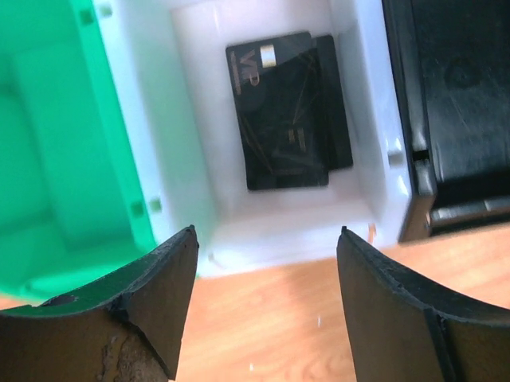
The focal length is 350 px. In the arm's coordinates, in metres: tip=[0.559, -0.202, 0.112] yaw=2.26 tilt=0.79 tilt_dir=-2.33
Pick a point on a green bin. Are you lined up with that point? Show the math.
Green bin: pixel (37, 219)
Going straight down, the gripper lands at: (283, 207)
Error right in the picture ≈ -0.166 m
Error up in the picture ≈ -0.011 m
Picture right, in the arm's axes = (cos(yaw), sin(yaw)) = (cos(2.26), sin(2.26)) = (-0.636, 0.772)
Picture up, in the arm's axes = (-sin(yaw), cos(yaw)) = (-0.772, -0.636)
Move = error right * picture right + error up * picture up = -0.166 * (-0.636, 0.772) + (-0.011) * (-0.772, -0.636) = (0.114, -0.121) m
New position = tip + move = (0.559, -0.202) + (0.114, -0.121) = (0.673, -0.323) m
Distance to move = sqrt(0.114^2 + (-0.121)^2) = 0.166 m
Lined up (within 0.02 m)? 0.166 >= 0.02, so no
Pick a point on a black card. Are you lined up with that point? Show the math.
Black card: pixel (275, 76)
Going straight down, the gripper lands at: (283, 207)
Error right in the picture ≈ -0.005 m
Error up in the picture ≈ 0.083 m
Picture right, in the arm's axes = (cos(yaw), sin(yaw)) = (cos(2.26), sin(2.26)) = (-0.636, 0.772)
Picture up, in the arm's axes = (-sin(yaw), cos(yaw)) = (-0.772, -0.636)
Move = error right * picture right + error up * picture up = -0.005 * (-0.636, 0.772) + 0.083 * (-0.772, -0.636) = (-0.061, -0.057) m
New position = tip + move = (0.559, -0.202) + (-0.061, -0.057) = (0.498, -0.259) m
Distance to move = sqrt((-0.061)^2 + (-0.057)^2) = 0.083 m
Lined up (within 0.02 m)? 0.083 >= 0.02, so no
